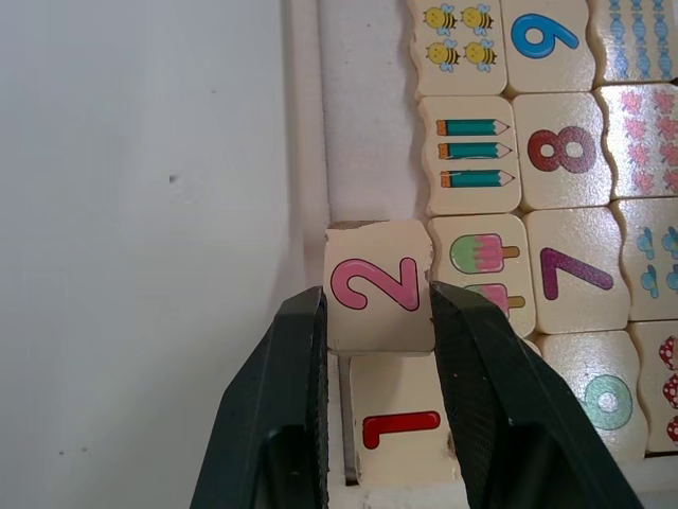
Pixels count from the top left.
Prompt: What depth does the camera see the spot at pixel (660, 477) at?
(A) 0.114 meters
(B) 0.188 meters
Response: A

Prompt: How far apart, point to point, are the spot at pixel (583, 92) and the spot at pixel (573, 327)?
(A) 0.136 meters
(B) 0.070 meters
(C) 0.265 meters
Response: B

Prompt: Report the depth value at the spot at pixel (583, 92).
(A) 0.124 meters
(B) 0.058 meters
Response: A

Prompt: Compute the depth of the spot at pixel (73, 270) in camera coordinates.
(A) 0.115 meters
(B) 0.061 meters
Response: A

